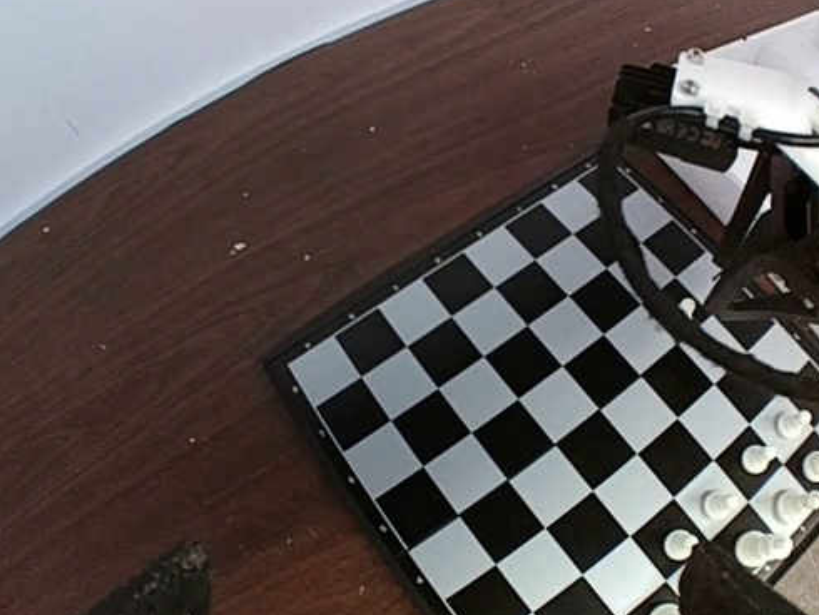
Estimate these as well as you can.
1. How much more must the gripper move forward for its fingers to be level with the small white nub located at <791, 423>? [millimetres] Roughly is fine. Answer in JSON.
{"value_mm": 150}
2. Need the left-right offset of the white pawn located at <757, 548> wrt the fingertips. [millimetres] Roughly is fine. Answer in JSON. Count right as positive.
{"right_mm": 165}
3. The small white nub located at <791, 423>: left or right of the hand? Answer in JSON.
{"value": "right"}
